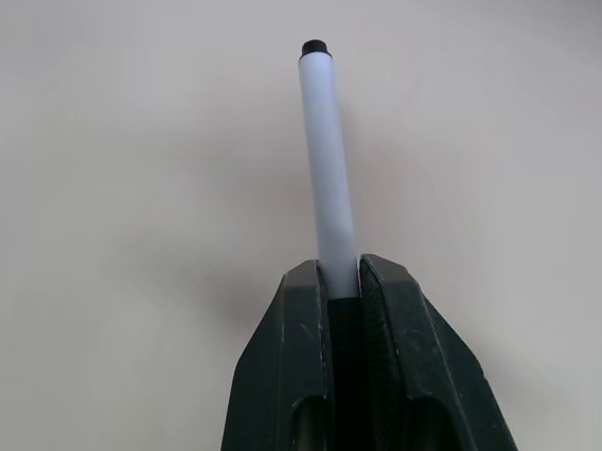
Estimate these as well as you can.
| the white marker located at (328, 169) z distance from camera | 9.7 cm. |
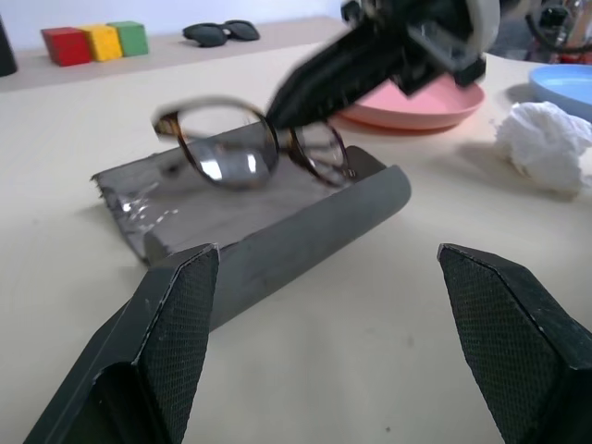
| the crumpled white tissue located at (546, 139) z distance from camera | 27.0 cm. |
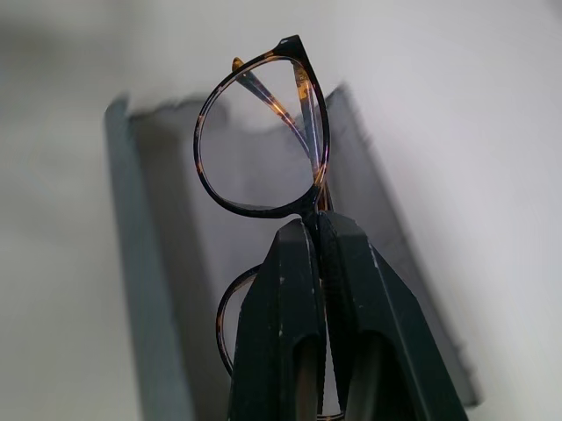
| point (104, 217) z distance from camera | 15.6 cm. |
